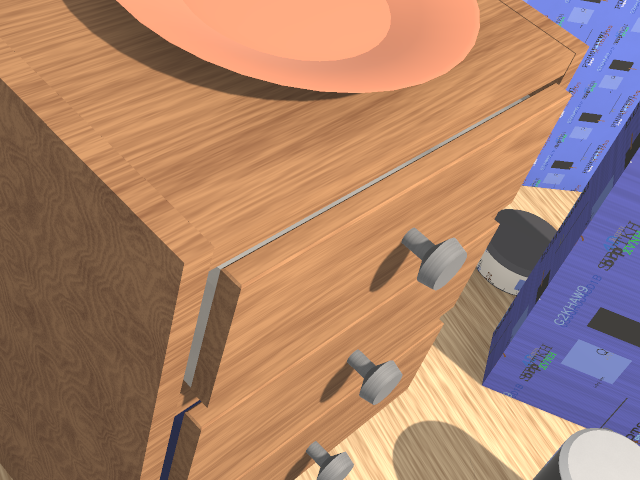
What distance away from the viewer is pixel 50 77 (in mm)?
369

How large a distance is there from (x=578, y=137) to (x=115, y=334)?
622 millimetres

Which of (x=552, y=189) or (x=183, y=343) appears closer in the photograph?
(x=183, y=343)

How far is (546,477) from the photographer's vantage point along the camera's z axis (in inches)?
23.02

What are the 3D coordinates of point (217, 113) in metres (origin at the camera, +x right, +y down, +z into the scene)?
(-0.043, -0.053, 0.380)

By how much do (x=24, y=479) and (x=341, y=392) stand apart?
0.208m

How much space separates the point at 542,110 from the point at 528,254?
35.1cm

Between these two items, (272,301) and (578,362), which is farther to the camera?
(578,362)

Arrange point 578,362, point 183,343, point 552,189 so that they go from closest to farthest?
point 183,343 → point 578,362 → point 552,189

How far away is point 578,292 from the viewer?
25.17 inches

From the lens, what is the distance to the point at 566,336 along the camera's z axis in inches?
26.42

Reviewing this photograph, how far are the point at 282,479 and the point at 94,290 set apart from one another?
0.860 feet

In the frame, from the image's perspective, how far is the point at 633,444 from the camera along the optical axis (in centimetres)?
59.1

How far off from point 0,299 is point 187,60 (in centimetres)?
16.7

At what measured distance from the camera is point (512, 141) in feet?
1.530

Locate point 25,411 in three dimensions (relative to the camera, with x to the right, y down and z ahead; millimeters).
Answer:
(-168, 98, 512)

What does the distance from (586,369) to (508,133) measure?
0.301 m

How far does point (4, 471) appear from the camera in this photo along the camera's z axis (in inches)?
23.22

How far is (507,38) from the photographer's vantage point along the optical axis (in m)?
0.479

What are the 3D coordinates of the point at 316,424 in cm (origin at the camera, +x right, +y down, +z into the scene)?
(-0.2, 11.5, 56.1)

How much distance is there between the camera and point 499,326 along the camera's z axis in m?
0.761

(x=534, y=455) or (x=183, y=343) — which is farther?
(x=534, y=455)

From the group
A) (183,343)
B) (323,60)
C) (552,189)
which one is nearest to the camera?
(183,343)
